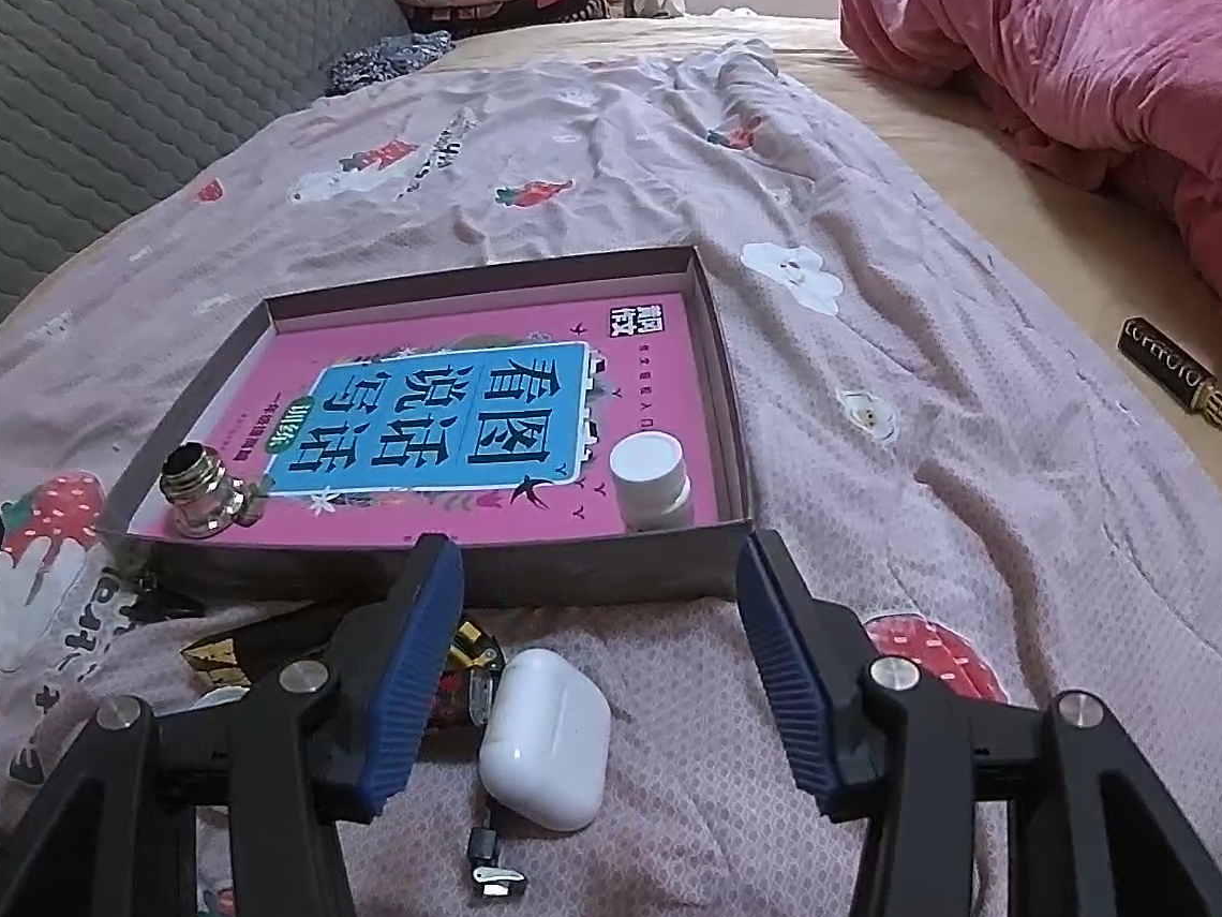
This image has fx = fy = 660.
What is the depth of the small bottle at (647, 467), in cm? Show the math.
Real span ≈ 3.5 cm
Edge pixels: (640, 433), (662, 529)
Span in pixels = √((662 − 640)² + (529 − 433)²) = 98 px
Depth = focal length × real span ÷ span in pixels = 660 × 3.5 ÷ 98 = 23.6 cm
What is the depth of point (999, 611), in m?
0.211
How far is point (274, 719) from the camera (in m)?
0.065
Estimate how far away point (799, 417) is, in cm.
30.4
